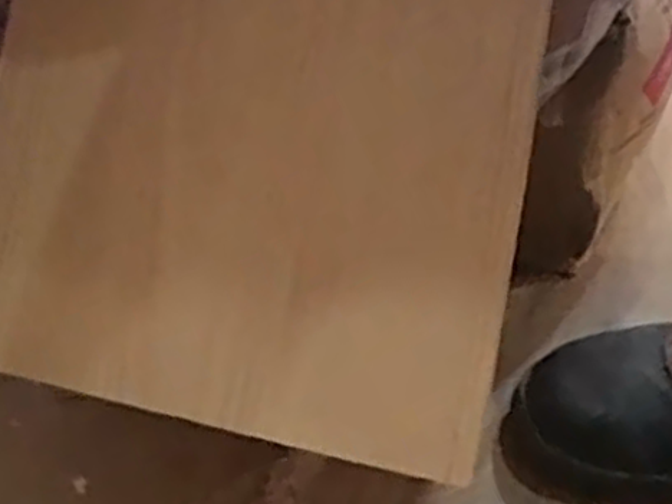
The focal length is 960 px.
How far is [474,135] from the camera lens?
305 mm

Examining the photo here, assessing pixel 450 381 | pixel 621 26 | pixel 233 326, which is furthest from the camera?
pixel 621 26

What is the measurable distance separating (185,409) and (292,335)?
4.6 cm

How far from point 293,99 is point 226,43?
0.110 ft

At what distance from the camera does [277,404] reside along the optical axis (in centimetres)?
31.3

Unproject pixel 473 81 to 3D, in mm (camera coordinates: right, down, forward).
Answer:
(44, -55, 307)

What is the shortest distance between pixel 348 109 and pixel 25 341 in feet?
0.465

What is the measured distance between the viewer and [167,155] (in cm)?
34.2

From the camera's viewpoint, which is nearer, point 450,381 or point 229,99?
point 450,381

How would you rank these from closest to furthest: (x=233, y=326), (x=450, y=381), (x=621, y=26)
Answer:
(x=450, y=381), (x=233, y=326), (x=621, y=26)

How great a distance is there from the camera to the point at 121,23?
1.142ft

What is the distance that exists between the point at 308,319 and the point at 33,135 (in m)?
0.125

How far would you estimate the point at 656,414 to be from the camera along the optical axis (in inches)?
19.89

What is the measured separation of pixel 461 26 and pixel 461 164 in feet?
0.148

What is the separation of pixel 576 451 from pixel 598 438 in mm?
13

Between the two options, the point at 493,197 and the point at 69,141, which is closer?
the point at 493,197

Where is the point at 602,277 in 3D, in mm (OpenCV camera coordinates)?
(181, 17, 657)

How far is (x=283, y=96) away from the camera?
12.80 inches

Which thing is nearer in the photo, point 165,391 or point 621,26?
point 165,391

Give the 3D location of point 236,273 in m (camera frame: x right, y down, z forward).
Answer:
(-0.034, 0.007, 0.327)

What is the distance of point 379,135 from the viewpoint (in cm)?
31.4

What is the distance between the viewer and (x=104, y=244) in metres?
0.341

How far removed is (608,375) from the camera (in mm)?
528
